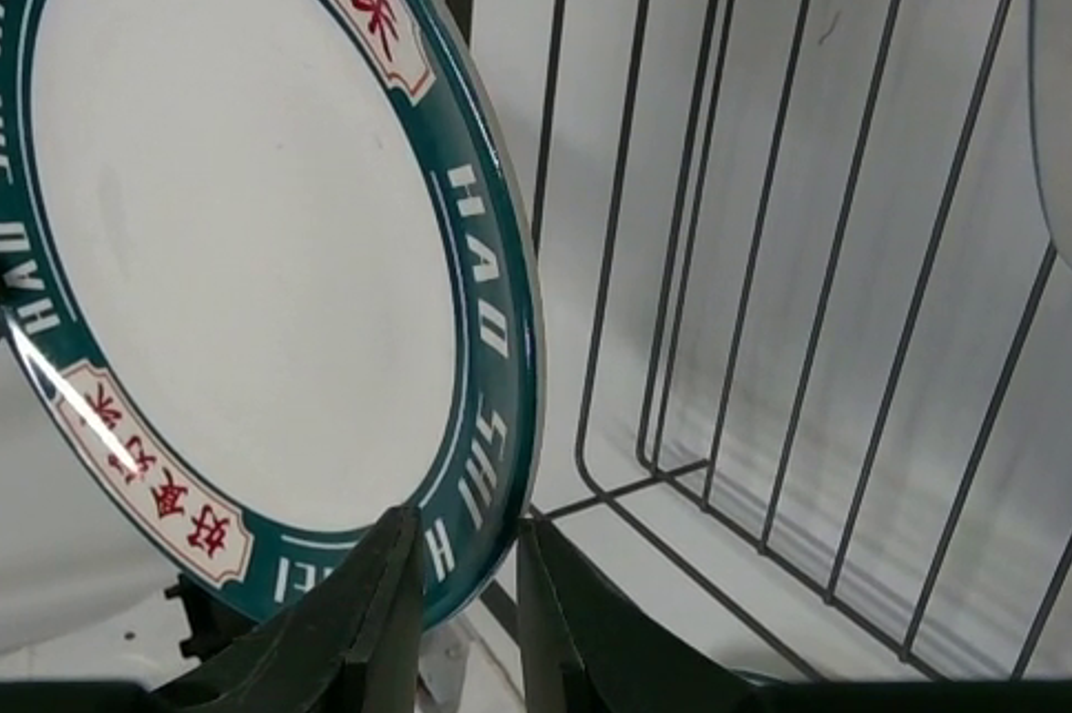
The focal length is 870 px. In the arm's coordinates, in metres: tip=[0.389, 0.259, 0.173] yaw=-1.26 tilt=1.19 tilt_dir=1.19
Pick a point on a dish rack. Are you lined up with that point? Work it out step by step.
Dish rack: pixel (696, 432)
Going straight down, the gripper lands at: (477, 532)
Gap right in the image: about -0.138 m, after correcting for the viewing angle (in raw pixels, the point is right of the landing spot)
Gap up in the image: about -0.035 m, after correcting for the viewing angle (in raw pixels, the point is above the landing spot)
Image right, in the arm's axes = (cos(yaw), sin(yaw)) = (cos(-1.26), sin(-1.26)) = (0.306, -0.952)
Image up, in the arm's axes = (-sin(yaw), cos(yaw)) = (0.952, 0.306)
Move = gap right * image right + gap up * image up = -0.138 * (0.306, -0.952) + (-0.035) * (0.952, 0.306) = (-0.076, 0.121) m
Goal = tip + move = (0.389, 0.259) + (-0.076, 0.121) = (0.313, 0.380) m
Length of the move = sqrt((-0.076)^2 + 0.121^2) = 0.143 m
Lined up (within 0.02 m)? 0.143 >= 0.02, so no
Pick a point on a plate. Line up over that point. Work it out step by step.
Plate: pixel (224, 164)
Going straight down, the gripper lands at: (477, 532)
Gap right in the image: about -0.062 m
Gap up in the image: about 0.063 m
Image right, in the arm's axes = (cos(yaw), sin(yaw)) = (cos(-1.26), sin(-1.26)) = (0.306, -0.952)
Image up, in the arm's axes = (-sin(yaw), cos(yaw)) = (0.952, 0.306)
Move = gap right * image right + gap up * image up = -0.062 * (0.306, -0.952) + 0.063 * (0.952, 0.306) = (0.041, 0.078) m
Goal = tip + move = (0.389, 0.259) + (0.041, 0.078) = (0.430, 0.337) m
Length of the move = sqrt(0.041^2 + 0.078^2) = 0.088 m
Lined up before moving (within 0.02 m)? 0.088 >= 0.02, so no
